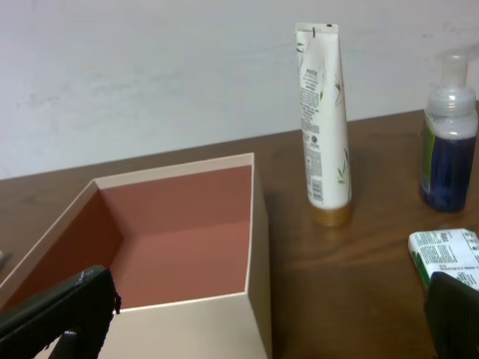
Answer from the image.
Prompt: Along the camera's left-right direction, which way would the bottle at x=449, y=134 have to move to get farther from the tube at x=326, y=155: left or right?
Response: Right.

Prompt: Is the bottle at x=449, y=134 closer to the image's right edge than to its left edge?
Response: Yes.

